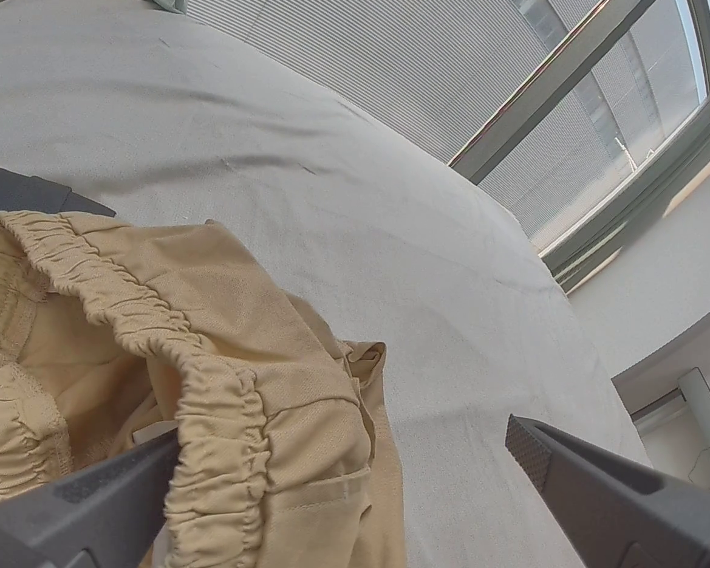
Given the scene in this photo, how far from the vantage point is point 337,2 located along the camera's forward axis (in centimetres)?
79.9

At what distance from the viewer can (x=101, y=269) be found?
101 mm

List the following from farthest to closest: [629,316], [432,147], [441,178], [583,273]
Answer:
[583,273] > [629,316] > [432,147] > [441,178]

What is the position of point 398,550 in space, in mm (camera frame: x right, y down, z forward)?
(31, 186, 181)

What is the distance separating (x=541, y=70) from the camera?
1070 mm

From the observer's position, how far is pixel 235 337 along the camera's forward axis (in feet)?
0.37

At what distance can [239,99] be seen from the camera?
1.548 ft

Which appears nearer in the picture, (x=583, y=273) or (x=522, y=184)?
(x=522, y=184)

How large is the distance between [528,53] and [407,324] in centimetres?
137.0

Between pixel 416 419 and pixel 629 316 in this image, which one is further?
pixel 629 316

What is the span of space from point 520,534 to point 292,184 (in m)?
0.52

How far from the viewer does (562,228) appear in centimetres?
177.5

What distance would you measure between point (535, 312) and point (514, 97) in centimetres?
102.6

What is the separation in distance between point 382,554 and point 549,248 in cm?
209.9

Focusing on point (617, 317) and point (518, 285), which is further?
point (617, 317)

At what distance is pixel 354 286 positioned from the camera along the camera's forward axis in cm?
36.1

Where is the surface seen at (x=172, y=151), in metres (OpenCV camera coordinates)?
(-0.200, -0.143, 0.298)

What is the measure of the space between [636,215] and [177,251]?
230.2cm

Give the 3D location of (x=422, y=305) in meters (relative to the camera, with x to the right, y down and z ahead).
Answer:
(0.092, 0.029, 0.429)

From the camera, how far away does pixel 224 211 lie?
0.30 m

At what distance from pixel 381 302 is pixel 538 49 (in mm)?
1405

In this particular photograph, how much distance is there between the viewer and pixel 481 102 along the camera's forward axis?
3.900 ft

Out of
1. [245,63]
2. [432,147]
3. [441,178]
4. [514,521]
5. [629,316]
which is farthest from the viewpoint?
[629,316]
